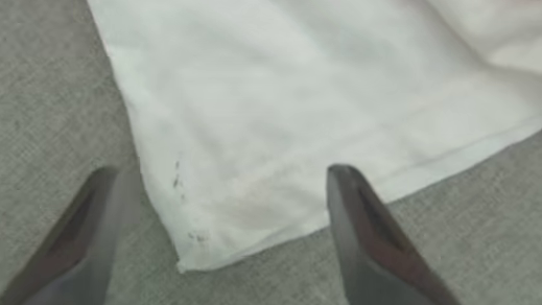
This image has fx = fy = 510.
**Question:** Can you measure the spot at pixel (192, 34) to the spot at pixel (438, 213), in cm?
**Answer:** My estimate is 8 cm.

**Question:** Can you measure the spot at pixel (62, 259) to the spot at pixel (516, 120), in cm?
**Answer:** My estimate is 13 cm.

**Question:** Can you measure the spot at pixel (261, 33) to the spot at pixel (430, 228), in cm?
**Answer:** My estimate is 7 cm.

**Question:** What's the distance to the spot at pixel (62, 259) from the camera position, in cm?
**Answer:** It's 8 cm away.

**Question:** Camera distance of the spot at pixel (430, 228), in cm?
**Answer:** 15 cm, roughly.

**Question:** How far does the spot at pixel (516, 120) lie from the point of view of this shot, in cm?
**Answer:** Approximately 15 cm.

